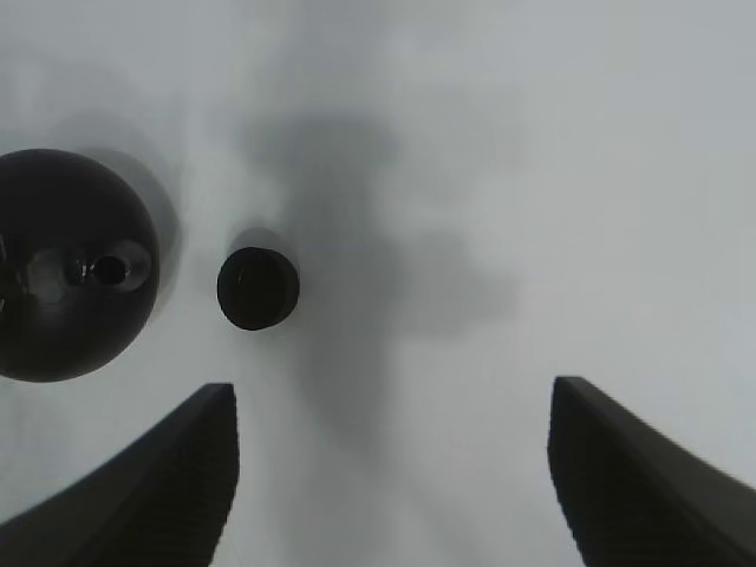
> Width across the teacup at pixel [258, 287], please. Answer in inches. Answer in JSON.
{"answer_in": 1.8}
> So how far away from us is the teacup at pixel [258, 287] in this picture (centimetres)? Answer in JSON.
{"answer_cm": 32.2}
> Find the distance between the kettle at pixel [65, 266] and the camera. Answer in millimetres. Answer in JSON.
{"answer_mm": 293}
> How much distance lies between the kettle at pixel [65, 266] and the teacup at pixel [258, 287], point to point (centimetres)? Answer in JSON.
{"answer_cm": 9.3}
